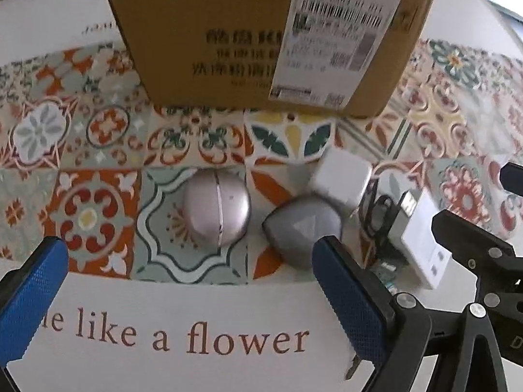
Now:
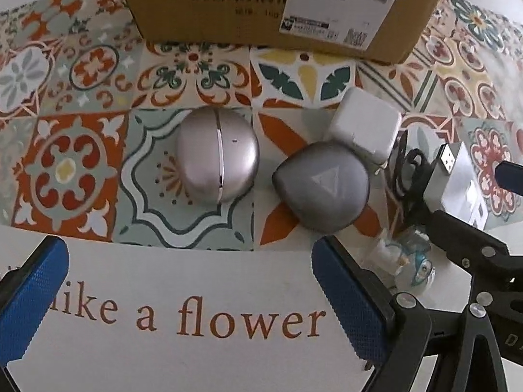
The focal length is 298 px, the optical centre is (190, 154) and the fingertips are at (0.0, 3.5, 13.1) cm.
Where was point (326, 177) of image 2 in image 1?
[305, 224]
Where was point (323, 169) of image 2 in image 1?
[303, 218]
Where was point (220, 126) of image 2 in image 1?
[219, 183]
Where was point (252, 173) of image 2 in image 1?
[246, 222]
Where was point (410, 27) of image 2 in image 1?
[383, 86]
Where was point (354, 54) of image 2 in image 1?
[334, 112]
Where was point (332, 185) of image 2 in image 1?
[310, 231]
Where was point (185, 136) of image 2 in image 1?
[190, 191]
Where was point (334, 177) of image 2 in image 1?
[311, 224]
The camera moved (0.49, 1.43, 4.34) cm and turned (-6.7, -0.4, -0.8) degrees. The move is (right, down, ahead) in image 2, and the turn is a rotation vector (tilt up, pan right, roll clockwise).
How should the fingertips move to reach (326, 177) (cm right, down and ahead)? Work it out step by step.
In image 1: (305, 224)
Lens distortion: noticeable, but triangulation still works here
With the camera's turn undone = (305, 224) rotated by (6.7, 0.4, 0.8) degrees = (304, 190)
Shift in x = 304 - 326 = -22 px
Pixels from centre = 304 - 190 = 114 px
Depth = (focal length × move right - pixels from centre × move ahead) / shift = (298 × 0.49 - 114 × 4.34) / (-22) = (146.02 - 494.76) / (-22) = -348.74 / (-22) = 15.9 cm
Right of the camera ≈ 7.9 cm
Down from the camera ≈ 1.3 cm
From the fingertips = (right, down, depth) - fingertips = (7.9, 1.3, 15.9) - (0.0, 3.5, 13.1) = (7.9, -2.2, 2.8) cm
If I closed now, would that point be between the fingertips? no
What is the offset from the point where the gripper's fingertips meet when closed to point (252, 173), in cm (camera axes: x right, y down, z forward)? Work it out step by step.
In image 1: (246, 222)
Lens distortion: too large to triangulate
Depth by eye ≈ 17.6 cm
Right of the camera = (x - centre x) × depth / focal length = (252 - 190) × 17.6 / 298 = 3.7 cm
Down from the camera = (y - centre y) × depth / focal length = (173 - 154) × 17.6 / 298 = 1.1 cm
From the fingertips = (right, down, depth) - fingertips = (3.7, 1.1, 17.6) - (0.0, 3.5, 13.1) = (3.7, -2.4, 4.5) cm
If I closed now, would that point be between the fingertips? no
